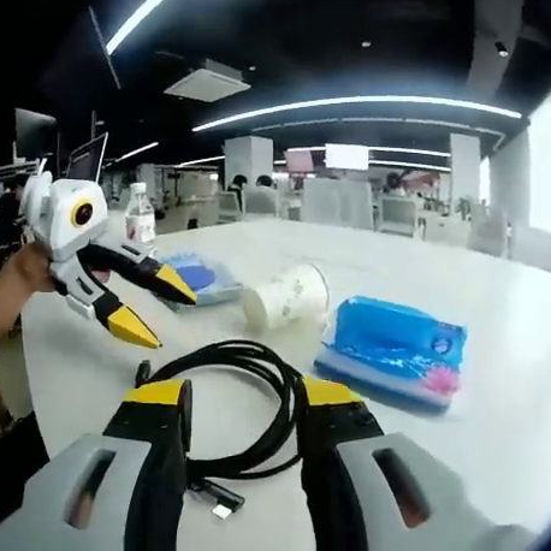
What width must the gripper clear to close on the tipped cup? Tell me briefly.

Looks like 5.1 cm.

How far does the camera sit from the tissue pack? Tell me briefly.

Maybe 18.7 cm.

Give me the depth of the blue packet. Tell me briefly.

42.0 cm from the camera.

